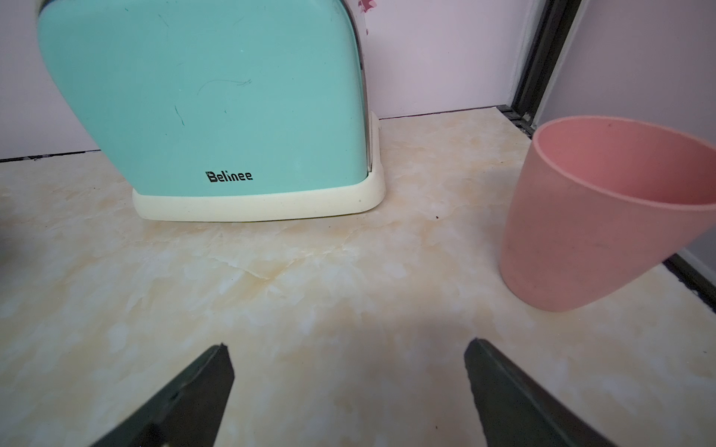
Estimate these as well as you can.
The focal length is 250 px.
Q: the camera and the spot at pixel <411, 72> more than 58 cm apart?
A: no
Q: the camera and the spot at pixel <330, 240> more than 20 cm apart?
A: yes
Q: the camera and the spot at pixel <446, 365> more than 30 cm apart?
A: no
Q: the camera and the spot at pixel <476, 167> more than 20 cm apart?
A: yes
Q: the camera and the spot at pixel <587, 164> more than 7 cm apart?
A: yes
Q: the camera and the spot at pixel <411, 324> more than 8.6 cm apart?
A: yes
